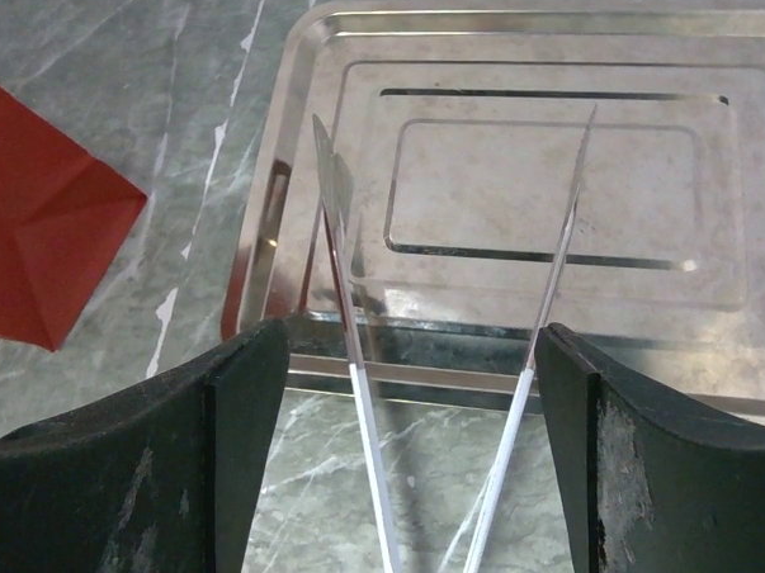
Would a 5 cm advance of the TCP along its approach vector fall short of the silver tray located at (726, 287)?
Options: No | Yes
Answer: Yes
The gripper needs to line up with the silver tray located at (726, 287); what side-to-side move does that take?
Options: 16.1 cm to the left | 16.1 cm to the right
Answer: 16.1 cm to the right
